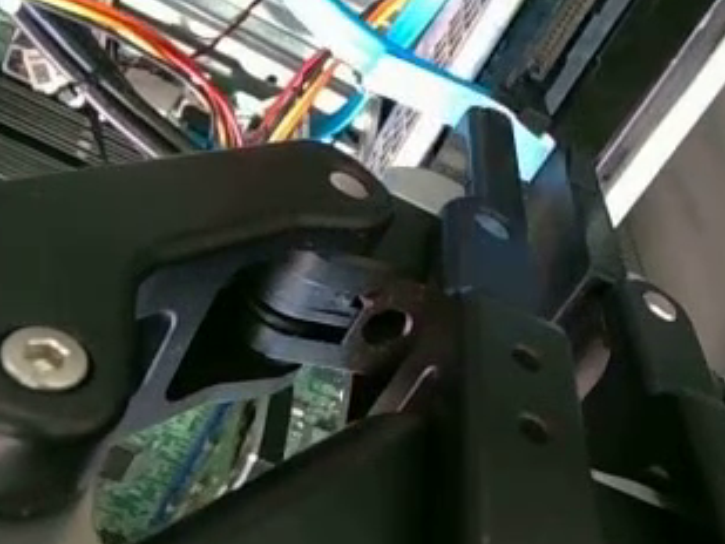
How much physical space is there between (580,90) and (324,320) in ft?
0.269

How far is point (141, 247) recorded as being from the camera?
8.8 centimetres

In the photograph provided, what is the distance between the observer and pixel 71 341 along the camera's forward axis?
75 millimetres

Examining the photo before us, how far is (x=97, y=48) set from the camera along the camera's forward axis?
25.4 cm

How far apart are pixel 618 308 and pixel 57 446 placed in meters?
0.074

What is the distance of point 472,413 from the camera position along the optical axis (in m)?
0.082

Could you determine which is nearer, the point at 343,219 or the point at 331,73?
the point at 343,219

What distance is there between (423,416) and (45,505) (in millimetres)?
35

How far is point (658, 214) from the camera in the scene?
0.297m

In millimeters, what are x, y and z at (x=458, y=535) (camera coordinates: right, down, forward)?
(7, 20, 71)

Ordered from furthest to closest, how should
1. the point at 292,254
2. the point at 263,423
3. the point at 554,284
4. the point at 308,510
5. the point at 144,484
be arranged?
1. the point at 144,484
2. the point at 263,423
3. the point at 554,284
4. the point at 292,254
5. the point at 308,510

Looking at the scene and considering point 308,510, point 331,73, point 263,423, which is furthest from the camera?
point 263,423

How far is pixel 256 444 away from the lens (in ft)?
1.088

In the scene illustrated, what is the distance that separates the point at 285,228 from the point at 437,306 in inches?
0.75

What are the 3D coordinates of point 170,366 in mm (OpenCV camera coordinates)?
(-20, 10, 102)

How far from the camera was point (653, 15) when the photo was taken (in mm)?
159

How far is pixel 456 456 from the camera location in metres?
0.080

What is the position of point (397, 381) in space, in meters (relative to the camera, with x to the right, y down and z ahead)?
(0.004, 0.012, 0.107)

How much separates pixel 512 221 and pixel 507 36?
0.199ft

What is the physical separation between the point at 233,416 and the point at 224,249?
28.7 centimetres

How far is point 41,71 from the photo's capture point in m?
0.304

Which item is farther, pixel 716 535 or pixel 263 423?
pixel 263 423
